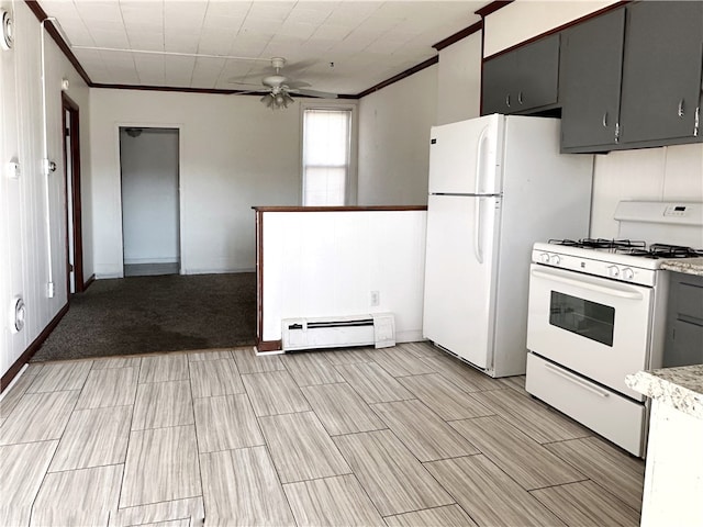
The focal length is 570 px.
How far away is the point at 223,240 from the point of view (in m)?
8.11

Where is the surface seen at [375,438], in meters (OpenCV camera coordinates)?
(0.12, 0.89, 2.90)

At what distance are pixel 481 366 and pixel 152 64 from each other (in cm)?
482

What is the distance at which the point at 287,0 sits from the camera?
406cm

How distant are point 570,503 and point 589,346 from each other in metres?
0.88

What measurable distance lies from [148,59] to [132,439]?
14.8 ft

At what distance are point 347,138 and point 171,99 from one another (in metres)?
2.48

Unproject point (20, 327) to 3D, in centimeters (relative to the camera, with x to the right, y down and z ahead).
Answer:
(-213, 41, 369)

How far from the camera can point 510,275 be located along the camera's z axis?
146 inches

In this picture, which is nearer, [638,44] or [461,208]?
[638,44]

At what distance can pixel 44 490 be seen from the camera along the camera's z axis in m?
2.34

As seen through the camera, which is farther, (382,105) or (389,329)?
(382,105)

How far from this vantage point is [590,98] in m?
3.28

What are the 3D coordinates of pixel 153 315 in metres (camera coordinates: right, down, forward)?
(-1.89, 0.50, 5.46)

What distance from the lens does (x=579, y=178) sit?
370 cm

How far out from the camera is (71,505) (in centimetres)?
224

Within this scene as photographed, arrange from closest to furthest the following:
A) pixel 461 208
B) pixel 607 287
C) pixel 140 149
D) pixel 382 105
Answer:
pixel 607 287 < pixel 461 208 < pixel 382 105 < pixel 140 149

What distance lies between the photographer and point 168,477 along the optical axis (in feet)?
8.12

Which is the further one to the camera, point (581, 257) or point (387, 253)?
point (387, 253)

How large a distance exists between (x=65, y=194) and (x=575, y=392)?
5070mm

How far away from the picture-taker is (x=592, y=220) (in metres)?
3.72

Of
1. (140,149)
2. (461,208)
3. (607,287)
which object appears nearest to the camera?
(607,287)

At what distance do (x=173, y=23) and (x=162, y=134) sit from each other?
4530mm
